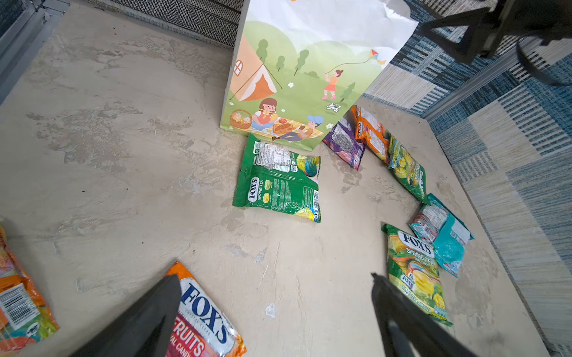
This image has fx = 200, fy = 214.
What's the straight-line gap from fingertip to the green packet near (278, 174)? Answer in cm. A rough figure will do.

28cm

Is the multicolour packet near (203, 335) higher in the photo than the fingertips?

No

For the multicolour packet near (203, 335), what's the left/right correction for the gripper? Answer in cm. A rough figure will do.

Left 8cm

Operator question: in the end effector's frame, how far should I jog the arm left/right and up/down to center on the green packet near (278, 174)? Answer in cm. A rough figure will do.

Right 1cm, down 8cm

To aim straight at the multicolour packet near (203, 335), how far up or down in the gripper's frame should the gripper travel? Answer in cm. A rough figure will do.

Down 16cm

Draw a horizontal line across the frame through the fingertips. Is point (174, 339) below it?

Yes

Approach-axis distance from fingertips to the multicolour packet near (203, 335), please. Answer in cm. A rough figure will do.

6cm

